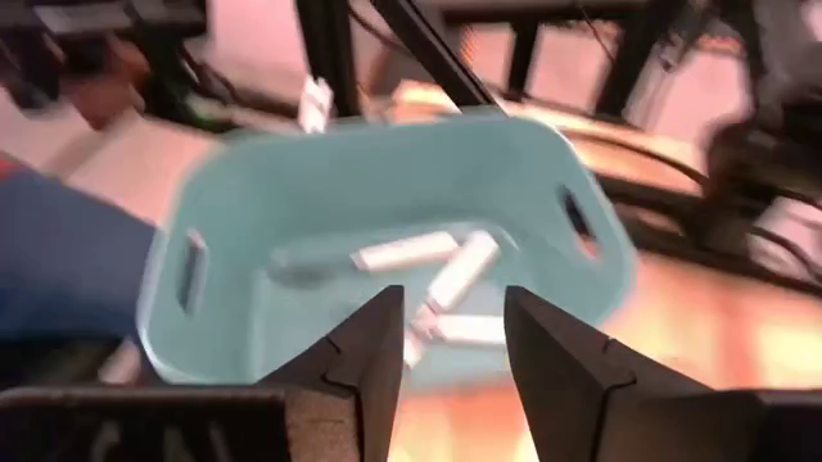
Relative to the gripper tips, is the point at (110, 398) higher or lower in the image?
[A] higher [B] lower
B
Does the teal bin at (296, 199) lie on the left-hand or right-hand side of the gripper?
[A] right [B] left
B
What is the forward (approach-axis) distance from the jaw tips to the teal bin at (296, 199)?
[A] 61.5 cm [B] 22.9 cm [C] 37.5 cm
B
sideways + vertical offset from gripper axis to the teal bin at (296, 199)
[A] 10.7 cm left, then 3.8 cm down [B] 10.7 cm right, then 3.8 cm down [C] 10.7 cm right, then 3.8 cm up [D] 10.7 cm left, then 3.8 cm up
A
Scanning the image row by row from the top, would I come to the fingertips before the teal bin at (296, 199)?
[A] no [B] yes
A
